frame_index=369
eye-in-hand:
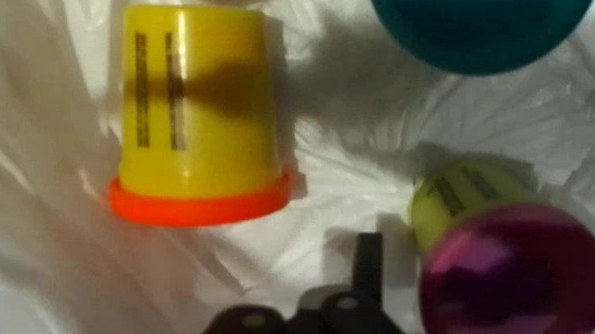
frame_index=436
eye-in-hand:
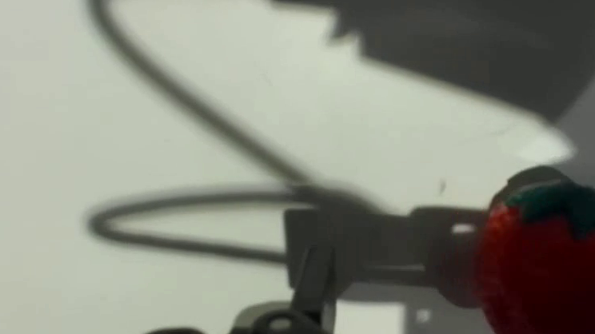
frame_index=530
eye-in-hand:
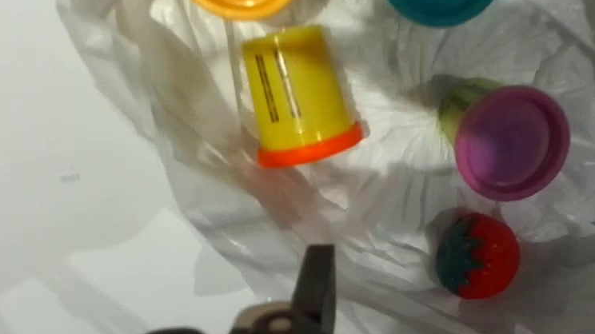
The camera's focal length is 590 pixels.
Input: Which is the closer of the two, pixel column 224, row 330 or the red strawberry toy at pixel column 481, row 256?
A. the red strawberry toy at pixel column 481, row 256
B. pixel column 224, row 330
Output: A
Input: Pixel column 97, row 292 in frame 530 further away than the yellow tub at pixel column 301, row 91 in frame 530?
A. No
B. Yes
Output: B
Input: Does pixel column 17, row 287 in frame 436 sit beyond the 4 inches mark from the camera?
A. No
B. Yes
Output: B
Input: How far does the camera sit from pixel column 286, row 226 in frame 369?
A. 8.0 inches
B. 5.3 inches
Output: A
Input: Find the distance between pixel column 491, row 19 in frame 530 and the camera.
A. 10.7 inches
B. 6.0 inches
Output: A
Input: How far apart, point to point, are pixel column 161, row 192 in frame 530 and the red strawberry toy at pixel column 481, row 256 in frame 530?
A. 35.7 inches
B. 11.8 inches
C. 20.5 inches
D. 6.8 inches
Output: D
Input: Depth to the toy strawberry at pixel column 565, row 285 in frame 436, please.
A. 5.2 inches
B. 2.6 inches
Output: A
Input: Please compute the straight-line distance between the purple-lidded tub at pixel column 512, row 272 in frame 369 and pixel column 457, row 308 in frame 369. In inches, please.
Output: 0.7 inches
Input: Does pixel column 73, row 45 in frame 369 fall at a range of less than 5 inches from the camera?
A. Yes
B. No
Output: B
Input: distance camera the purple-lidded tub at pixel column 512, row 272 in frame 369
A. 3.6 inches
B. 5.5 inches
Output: B
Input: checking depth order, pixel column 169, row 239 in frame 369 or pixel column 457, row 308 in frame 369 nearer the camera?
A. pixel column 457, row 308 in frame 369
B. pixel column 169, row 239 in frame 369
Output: A
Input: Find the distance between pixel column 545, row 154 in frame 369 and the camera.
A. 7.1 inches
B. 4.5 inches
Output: A
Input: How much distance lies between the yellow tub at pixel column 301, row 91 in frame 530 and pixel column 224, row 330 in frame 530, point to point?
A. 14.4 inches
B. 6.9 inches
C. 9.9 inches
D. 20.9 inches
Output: B
